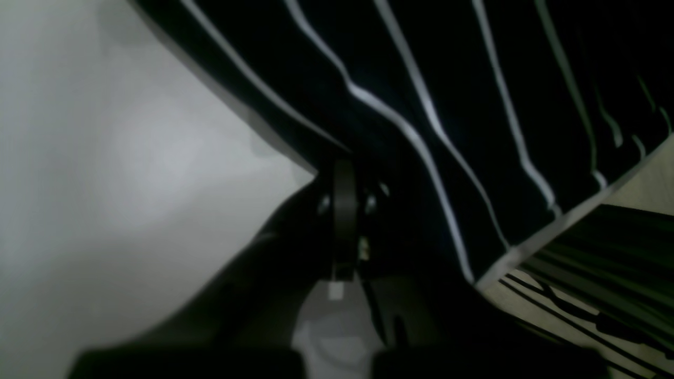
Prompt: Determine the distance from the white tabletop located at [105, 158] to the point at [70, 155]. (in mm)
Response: Estimated: 13 mm.

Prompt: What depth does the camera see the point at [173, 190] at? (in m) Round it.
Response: Its depth is about 0.11 m.

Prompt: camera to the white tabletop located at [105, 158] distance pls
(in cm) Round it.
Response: Estimated at 11 cm.

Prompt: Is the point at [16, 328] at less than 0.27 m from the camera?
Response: Yes.

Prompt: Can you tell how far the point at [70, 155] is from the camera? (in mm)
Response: Its depth is about 106 mm.

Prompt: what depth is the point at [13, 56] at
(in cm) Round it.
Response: The point at [13, 56] sits about 10 cm away.

